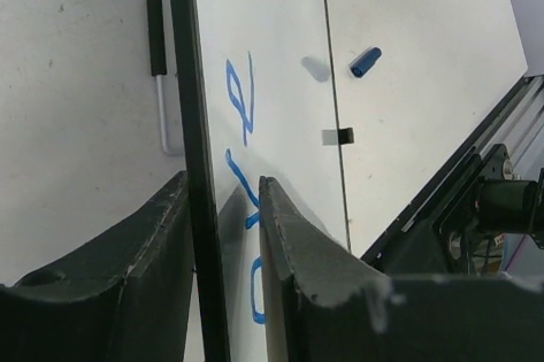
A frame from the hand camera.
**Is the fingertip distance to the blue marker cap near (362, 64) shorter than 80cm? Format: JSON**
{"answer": true}

